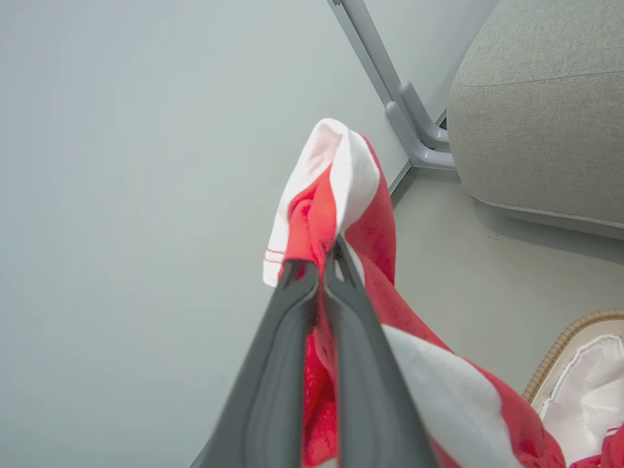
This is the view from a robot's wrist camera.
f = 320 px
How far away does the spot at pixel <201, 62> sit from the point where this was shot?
The depth of the spot at pixel <201, 62> is 0.476 metres.
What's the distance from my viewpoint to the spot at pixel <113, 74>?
The spot at pixel <113, 74> is at a depth of 0.413 metres.
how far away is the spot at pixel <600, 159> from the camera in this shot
From the viewpoint of this photo, the spot at pixel <600, 159> is 0.359 metres away.
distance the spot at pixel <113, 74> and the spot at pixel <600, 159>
In the real scene, the spot at pixel <113, 74> and the spot at pixel <600, 159> are separated by 0.628 metres, point to point.
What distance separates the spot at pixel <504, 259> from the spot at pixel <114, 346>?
The vector from the spot at pixel <504, 259> to the spot at pixel <114, 346> has a length of 0.697 metres.
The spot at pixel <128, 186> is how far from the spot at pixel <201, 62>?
In the real scene, the spot at pixel <201, 62> and the spot at pixel <128, 186> are separated by 0.220 metres, point to point.
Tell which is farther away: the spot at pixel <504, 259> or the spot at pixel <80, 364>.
Comparing the spot at pixel <80, 364> and the spot at pixel <504, 259>, the more distant object is the spot at pixel <504, 259>.
